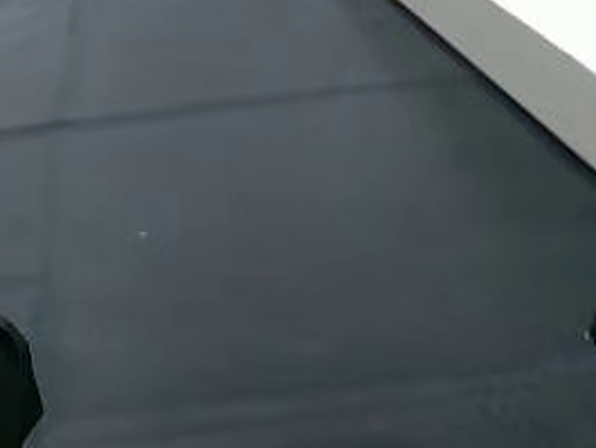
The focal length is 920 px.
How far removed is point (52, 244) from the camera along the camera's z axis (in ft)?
1.085

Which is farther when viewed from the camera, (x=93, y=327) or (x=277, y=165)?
(x=277, y=165)

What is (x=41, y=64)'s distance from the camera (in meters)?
0.480

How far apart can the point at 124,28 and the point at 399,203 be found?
0.797 feet

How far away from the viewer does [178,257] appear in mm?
319

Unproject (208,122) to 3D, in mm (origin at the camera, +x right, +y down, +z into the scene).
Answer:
(-40, -45, 408)

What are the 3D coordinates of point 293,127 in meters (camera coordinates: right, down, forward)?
(-0.002, -0.041, 0.397)

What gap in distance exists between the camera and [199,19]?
0.519m

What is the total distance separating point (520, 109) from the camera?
39.6 cm

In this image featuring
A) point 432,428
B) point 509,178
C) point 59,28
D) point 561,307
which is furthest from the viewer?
point 59,28

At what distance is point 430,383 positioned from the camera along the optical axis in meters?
0.257

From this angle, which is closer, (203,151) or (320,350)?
(320,350)

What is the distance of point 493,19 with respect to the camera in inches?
15.94

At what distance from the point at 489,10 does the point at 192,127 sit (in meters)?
0.140

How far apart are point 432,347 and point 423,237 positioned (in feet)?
0.195

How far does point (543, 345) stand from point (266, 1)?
1.078 ft

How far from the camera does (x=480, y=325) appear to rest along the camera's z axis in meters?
0.276

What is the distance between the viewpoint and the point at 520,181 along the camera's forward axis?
1.136 feet

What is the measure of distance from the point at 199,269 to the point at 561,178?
0.139 metres

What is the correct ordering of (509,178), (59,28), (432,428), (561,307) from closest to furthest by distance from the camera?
1. (432,428)
2. (561,307)
3. (509,178)
4. (59,28)

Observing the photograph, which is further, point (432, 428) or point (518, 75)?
point (518, 75)

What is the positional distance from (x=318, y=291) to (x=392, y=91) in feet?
0.501

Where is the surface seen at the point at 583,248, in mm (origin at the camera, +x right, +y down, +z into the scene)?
(94, 9, 306)
